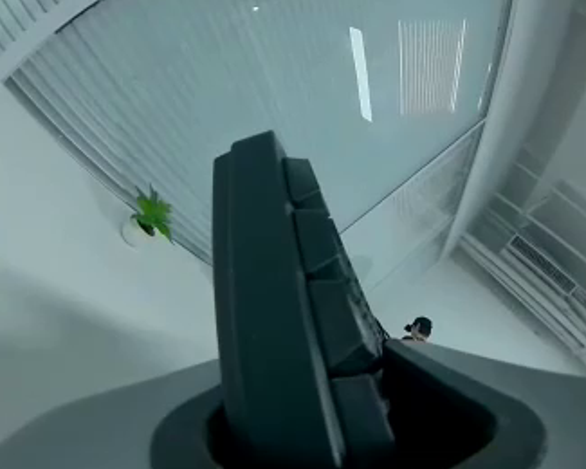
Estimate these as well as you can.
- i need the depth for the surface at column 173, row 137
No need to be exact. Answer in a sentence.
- From where the picture was taken, the surface at column 173, row 137 is about 56 cm away.
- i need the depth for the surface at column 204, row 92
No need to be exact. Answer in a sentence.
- From where the picture was taken, the surface at column 204, row 92 is about 52 cm away.
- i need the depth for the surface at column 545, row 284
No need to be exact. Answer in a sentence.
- From where the picture was taken, the surface at column 545, row 284 is about 215 cm away.
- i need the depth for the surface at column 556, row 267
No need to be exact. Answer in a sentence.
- From where the picture was taken, the surface at column 556, row 267 is about 203 cm away.
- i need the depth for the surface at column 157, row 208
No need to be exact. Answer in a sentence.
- From where the picture was taken, the surface at column 157, row 208 is about 49 cm away.
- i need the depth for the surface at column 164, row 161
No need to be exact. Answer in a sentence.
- From where the picture was taken, the surface at column 164, row 161 is about 58 cm away.
